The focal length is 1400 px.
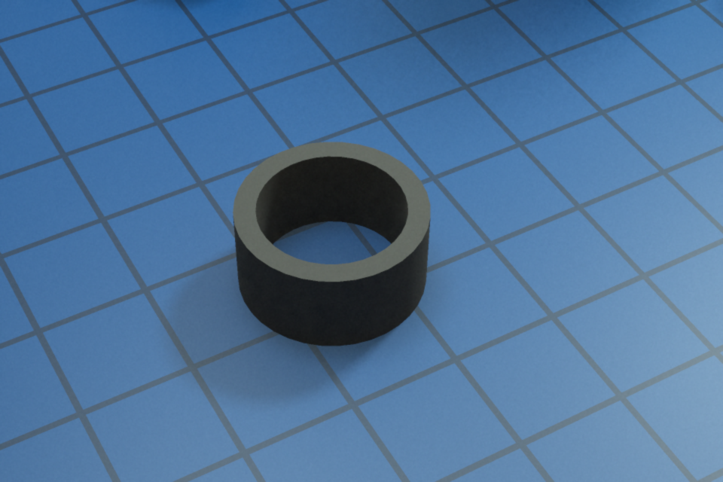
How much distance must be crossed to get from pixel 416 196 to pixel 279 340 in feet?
0.326

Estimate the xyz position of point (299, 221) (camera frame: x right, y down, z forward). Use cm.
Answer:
(-3.3, -1.1, 74.9)

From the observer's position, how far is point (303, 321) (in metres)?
0.684

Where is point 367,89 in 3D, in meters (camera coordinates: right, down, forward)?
(0.003, -0.090, 0.832)

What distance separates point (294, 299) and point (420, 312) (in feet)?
0.239

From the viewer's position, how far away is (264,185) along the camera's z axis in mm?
706

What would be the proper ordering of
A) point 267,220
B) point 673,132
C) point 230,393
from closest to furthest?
point 230,393
point 267,220
point 673,132

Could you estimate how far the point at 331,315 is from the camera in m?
0.679

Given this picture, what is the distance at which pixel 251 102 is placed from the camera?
82.2 centimetres

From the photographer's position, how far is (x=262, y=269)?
67.4cm

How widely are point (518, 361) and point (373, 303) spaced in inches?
3.09

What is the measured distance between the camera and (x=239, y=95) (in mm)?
827

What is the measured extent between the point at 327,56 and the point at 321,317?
229 mm

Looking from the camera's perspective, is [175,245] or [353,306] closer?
[353,306]

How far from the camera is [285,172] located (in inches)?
28.22

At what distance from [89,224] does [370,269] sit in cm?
17.5

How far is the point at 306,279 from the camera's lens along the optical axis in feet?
2.171

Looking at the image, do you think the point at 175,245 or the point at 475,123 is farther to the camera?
the point at 475,123

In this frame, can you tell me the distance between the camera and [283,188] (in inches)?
28.49

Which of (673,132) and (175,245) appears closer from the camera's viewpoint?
(175,245)

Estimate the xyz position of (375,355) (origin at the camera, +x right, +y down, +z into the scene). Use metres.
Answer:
(0.007, 0.057, 0.692)

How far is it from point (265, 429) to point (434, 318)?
0.108 meters

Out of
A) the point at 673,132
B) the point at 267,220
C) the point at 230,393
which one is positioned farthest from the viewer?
the point at 673,132
